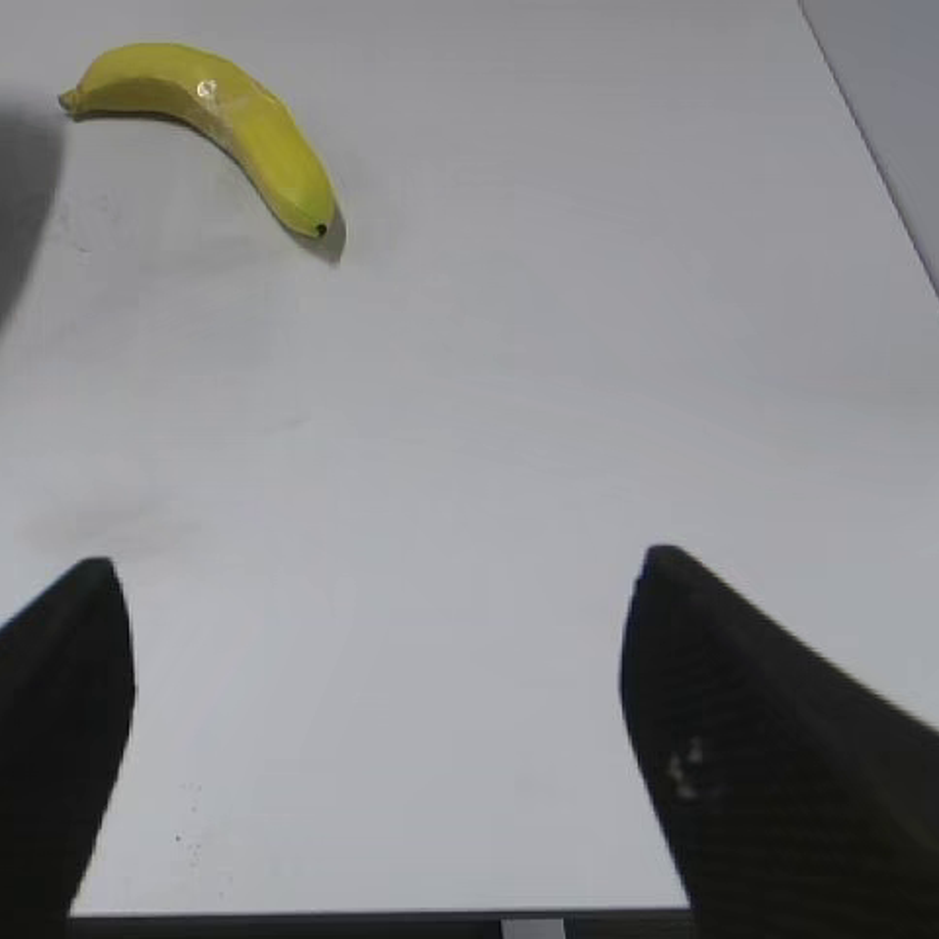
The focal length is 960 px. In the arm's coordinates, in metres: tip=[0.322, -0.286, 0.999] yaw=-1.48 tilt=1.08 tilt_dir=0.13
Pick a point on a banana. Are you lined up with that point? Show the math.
Banana: pixel (218, 122)
Spot straight below the gripper: below the picture
Offset right in the picture: about -0.086 m
Offset up in the picture: about 0.359 m
Picture right, in the arm's axes = (cos(yaw), sin(yaw)) = (cos(-1.48), sin(-1.48)) = (0.091, -0.996)
Picture up, in the arm's axes = (-sin(yaw), cos(yaw)) = (0.996, 0.091)
Move = offset right * picture right + offset up * picture up = -0.086 * (0.091, -0.996) + 0.359 * (0.996, 0.091) = (0.350, 0.118) m
Goal = tip + move = (0.322, -0.286) + (0.350, 0.118) = (0.672, -0.168) m
Length of the move = sqrt(0.350^2 + 0.118^2) = 0.369 m
Lined up (within 0.02 m)? 0.369 >= 0.02, so no
